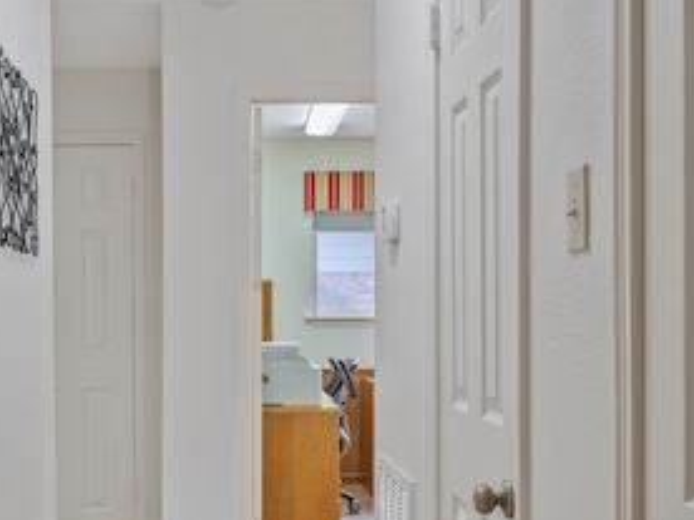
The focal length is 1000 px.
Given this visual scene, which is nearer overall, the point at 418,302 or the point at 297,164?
the point at 418,302

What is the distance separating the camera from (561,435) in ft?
4.70

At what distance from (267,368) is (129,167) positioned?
124cm

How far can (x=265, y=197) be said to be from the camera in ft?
23.9

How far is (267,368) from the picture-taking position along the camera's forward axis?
510cm

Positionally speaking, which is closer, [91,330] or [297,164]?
[91,330]

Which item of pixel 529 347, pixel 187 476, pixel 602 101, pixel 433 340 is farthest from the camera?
pixel 187 476

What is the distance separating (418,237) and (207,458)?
191 centimetres

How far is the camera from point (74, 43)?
14.9 feet

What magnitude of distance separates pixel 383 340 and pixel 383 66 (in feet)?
2.57

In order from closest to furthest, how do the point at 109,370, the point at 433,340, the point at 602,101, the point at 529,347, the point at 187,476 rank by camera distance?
the point at 602,101 → the point at 529,347 → the point at 433,340 → the point at 187,476 → the point at 109,370

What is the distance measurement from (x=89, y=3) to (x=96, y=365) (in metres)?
1.87

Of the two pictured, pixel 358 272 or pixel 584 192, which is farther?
pixel 358 272

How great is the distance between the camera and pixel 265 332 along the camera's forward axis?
22.1 ft

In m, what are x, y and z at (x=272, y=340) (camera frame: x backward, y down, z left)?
(-7.16, 0.58, 0.54)

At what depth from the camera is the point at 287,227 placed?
24.2 feet

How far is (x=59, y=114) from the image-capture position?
16.3 feet

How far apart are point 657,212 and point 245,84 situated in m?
3.08

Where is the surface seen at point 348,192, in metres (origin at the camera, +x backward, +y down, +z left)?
(-7.32, -0.48, 0.00)

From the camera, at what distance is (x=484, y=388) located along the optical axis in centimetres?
185

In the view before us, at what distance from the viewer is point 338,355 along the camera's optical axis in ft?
24.2

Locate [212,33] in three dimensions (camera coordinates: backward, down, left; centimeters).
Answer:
(-402, -89, 54)

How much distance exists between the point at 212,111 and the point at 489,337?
2446 mm
